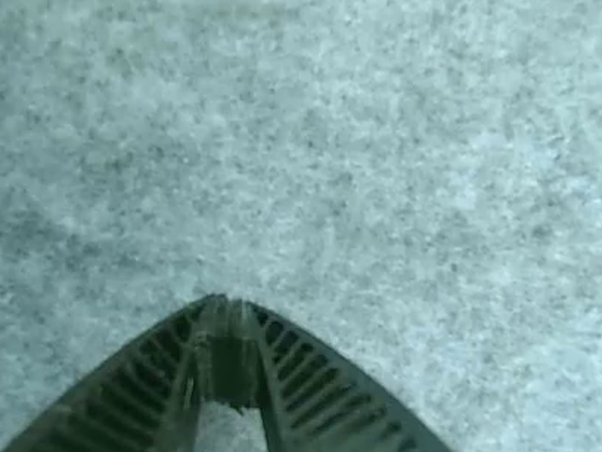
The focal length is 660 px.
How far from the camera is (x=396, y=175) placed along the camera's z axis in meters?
0.136

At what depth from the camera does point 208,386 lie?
4.34 inches

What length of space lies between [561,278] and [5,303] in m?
0.111

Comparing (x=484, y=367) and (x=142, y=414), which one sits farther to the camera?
(x=484, y=367)

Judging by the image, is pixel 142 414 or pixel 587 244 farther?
pixel 587 244

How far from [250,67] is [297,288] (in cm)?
4.5

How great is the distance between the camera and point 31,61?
124 mm

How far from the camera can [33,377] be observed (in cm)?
12.4

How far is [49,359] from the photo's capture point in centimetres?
12.5

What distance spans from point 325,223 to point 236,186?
0.063 ft

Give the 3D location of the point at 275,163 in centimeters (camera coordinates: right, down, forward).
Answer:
(-0.5, -1.3, 13.2)

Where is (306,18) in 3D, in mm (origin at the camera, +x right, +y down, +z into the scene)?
(1, -42, 133)

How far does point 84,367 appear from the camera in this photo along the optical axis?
0.126 metres

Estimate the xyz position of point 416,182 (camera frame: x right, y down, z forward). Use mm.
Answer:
(24, -9, 137)

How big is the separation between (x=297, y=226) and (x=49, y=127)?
2.03 inches

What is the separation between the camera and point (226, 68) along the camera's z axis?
0.130 meters

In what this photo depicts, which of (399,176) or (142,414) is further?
(399,176)

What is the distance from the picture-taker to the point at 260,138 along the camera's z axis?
13.2cm

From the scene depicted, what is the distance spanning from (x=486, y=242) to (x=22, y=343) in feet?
0.305

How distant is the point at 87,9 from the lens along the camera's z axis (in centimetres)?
12.6

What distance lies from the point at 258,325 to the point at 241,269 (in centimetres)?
2.0
